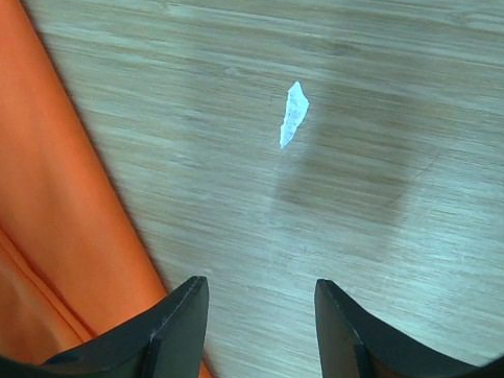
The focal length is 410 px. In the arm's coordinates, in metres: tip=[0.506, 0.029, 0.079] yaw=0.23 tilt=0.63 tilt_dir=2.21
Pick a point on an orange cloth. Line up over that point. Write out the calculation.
Orange cloth: pixel (41, 264)
Where the gripper would land: (294, 239)
Gap right in the picture ≈ -0.160 m
Gap up in the picture ≈ -0.031 m
Picture right, in the arm's axes = (cos(yaw), sin(yaw)) = (cos(0.23), sin(0.23)) = (0.974, 0.228)
Picture up, in the arm's axes = (-sin(yaw), cos(yaw)) = (-0.228, 0.974)
Move = gap right * picture right + gap up * picture up = -0.160 * (0.974, 0.228) + (-0.031) * (-0.228, 0.974) = (-0.149, -0.067) m
New position = tip + move = (0.506, 0.029) + (-0.149, -0.067) = (0.357, -0.038) m
Length of the move = sqrt((-0.149)^2 + (-0.067)^2) = 0.163 m
Lined up before the move (within 0.02 m)? 0.163 >= 0.02, so no
